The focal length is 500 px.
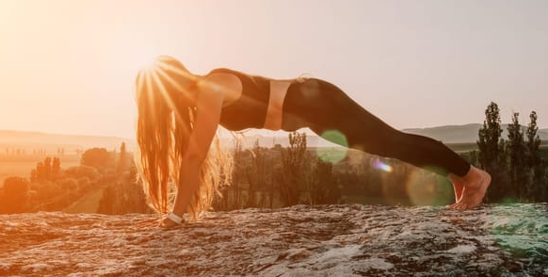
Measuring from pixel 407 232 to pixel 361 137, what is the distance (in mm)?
1821

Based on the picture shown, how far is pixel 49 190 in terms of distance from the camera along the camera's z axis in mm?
74143

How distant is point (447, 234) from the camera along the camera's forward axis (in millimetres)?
2086

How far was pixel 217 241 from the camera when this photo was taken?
2.52 meters

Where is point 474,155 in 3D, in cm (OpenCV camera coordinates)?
(1501, 130, 3765)

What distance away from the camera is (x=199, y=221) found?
330 cm

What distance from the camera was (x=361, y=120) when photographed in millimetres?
3923

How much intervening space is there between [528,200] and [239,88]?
33.7 metres

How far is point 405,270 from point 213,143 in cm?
285

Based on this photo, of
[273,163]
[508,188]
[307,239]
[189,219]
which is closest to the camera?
[307,239]

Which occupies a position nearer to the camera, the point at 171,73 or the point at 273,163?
the point at 171,73

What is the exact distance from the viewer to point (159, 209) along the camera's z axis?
398 centimetres

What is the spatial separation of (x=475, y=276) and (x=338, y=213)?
1.91 m

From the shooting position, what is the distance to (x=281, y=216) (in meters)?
3.41

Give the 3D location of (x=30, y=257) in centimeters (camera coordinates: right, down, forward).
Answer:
(-118, 58, 237)

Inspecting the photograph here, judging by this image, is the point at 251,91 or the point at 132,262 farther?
the point at 251,91

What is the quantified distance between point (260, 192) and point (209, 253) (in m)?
43.0

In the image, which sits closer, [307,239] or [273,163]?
[307,239]

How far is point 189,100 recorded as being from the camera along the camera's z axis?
3783 millimetres

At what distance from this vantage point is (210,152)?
14.0ft

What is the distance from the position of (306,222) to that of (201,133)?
101 cm

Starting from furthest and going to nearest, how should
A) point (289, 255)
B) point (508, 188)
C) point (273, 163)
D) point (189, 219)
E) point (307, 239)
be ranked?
point (273, 163)
point (508, 188)
point (189, 219)
point (307, 239)
point (289, 255)

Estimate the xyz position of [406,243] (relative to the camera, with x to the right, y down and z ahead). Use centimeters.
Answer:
(52, 41, 198)
